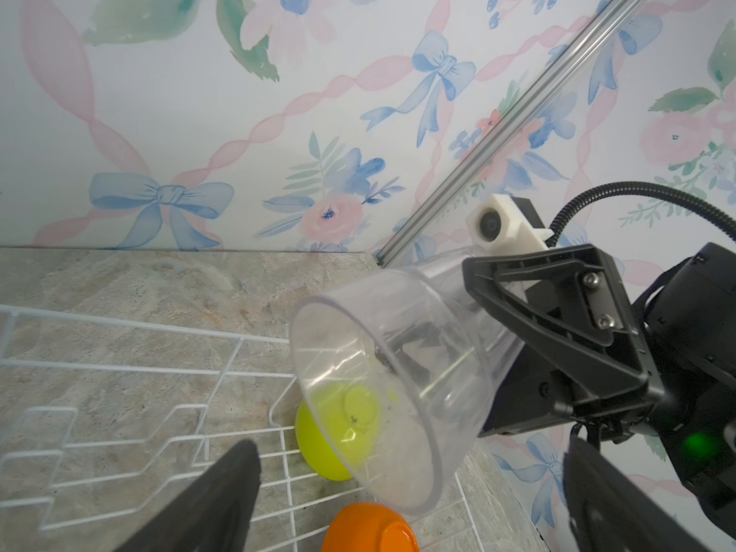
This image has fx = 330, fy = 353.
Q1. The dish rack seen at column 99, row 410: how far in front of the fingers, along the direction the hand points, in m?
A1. 0.15m

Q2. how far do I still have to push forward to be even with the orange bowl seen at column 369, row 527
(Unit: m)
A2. 0.12m

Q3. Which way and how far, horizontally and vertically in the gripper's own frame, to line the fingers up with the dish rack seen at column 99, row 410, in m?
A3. 0.28m left, 0.15m down

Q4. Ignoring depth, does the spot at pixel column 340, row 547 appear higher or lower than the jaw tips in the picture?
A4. lower

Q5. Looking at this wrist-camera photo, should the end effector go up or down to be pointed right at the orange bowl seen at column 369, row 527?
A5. down

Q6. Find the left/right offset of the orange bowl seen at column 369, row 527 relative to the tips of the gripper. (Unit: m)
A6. 0.04m left

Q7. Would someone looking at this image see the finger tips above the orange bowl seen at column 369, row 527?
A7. yes

